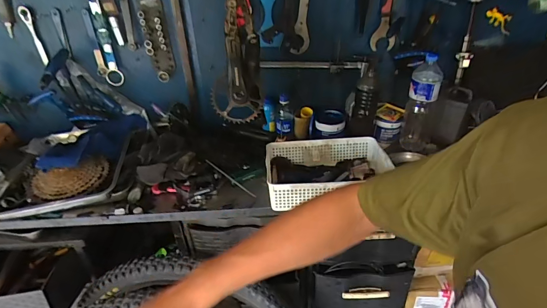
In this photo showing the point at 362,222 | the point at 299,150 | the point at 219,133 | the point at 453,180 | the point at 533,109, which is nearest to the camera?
the point at 533,109

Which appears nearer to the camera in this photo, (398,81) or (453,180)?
(453,180)

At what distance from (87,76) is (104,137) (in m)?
0.269

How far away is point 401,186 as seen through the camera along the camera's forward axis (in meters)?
0.364

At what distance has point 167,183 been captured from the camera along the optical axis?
36.98 inches

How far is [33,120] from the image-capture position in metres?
1.162

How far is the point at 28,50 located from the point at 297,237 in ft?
3.505

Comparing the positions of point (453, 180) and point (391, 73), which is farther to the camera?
point (391, 73)

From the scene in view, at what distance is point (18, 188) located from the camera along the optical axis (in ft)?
3.063

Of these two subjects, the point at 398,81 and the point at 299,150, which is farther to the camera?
the point at 398,81

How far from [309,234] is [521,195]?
0.240 meters

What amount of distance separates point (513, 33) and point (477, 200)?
101.7 centimetres

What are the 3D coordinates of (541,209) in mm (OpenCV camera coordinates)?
(179, 37, 216)

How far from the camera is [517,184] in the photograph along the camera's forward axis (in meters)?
0.233

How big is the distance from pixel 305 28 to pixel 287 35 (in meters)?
0.062

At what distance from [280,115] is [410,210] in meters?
0.820

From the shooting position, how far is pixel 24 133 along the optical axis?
3.848 ft

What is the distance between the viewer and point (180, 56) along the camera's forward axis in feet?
3.495

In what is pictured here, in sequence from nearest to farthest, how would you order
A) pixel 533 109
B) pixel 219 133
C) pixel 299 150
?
pixel 533 109 → pixel 299 150 → pixel 219 133

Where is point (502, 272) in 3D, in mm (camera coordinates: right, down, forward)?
(162, 84, 230)

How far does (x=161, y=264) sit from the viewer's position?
2.958ft

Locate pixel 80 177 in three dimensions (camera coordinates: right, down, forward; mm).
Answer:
(-498, 62, 872)

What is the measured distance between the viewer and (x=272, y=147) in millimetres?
1007
